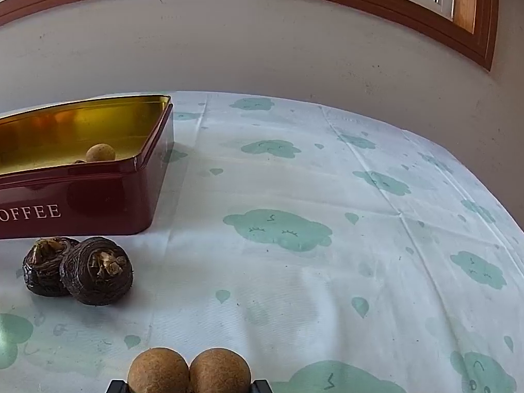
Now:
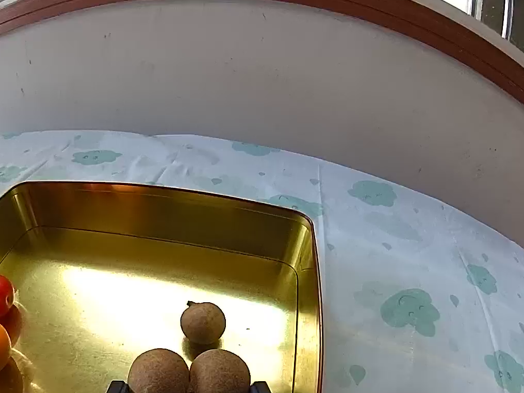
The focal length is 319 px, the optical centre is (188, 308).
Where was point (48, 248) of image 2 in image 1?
[4, 162]
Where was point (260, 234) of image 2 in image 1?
[142, 118]
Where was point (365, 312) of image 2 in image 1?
[227, 150]
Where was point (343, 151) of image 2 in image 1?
[240, 92]
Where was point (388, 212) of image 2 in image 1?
[264, 112]
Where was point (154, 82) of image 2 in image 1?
[81, 66]
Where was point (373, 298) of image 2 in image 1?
[235, 145]
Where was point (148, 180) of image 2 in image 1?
hidden
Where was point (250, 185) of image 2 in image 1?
hidden
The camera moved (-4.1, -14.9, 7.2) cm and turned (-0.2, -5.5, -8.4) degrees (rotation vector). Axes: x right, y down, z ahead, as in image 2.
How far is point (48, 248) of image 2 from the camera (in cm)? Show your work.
Match in image 1: (4, 162)
Lens distortion: too large to triangulate
Estimated depth ~ 24.4 cm
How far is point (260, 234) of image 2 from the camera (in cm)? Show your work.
Match in image 1: (142, 118)
Lens distortion: too large to triangulate
Estimated depth ~ 21.6 cm
